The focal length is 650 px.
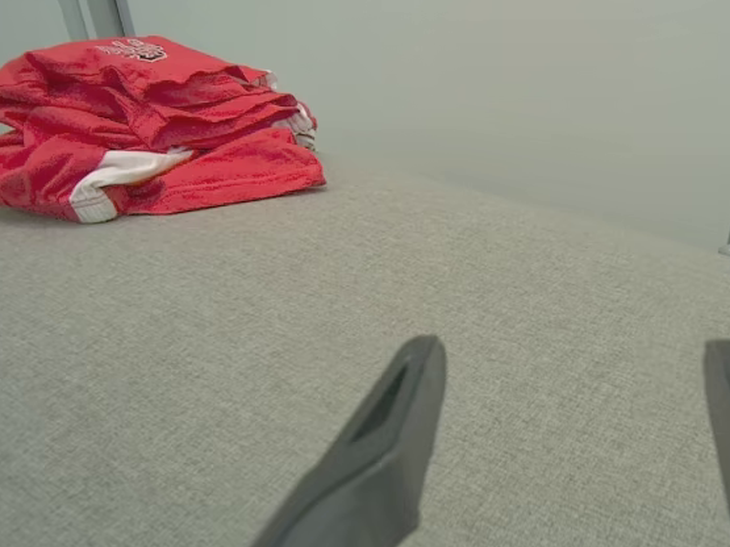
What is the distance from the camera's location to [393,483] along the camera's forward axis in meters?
0.08

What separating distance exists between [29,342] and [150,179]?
0.16 metres

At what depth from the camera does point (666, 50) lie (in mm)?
619

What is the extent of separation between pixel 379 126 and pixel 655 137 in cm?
39.1

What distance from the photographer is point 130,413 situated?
30.9cm

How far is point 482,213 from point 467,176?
15.71 inches

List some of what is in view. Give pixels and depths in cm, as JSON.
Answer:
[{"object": "garment", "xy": [134, 129], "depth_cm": 51.2}]

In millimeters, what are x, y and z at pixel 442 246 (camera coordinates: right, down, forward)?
(49, -17, 412)

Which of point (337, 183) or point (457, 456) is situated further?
point (337, 183)

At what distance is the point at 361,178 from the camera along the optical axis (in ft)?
1.79

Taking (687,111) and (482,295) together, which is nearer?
(482,295)

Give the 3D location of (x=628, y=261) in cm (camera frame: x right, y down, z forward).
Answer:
(16.3, -0.9, 38.5)

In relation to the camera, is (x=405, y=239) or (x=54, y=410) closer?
(x=54, y=410)

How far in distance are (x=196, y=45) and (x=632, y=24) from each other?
69.8 cm

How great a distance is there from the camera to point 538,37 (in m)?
0.71

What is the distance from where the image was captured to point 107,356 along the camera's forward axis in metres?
0.35

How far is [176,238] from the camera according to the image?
45.3 centimetres

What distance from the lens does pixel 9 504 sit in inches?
10.99
